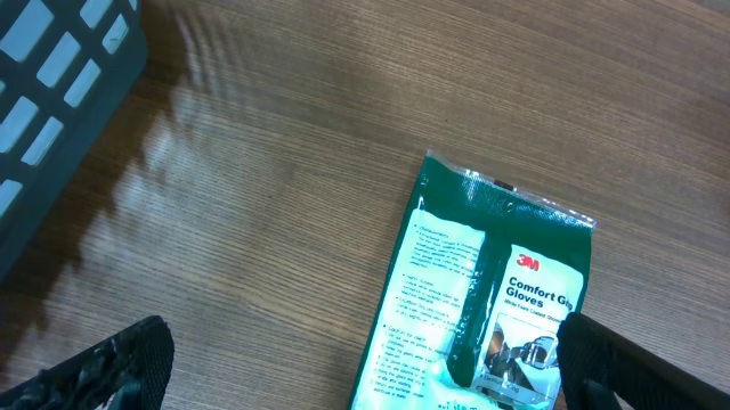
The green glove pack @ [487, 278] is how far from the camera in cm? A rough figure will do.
24 centimetres.

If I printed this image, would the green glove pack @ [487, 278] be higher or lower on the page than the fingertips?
Higher.

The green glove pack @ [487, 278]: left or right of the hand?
Right.

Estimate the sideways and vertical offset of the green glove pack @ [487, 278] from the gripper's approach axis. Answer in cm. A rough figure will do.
8 centimetres right and 8 centimetres down.

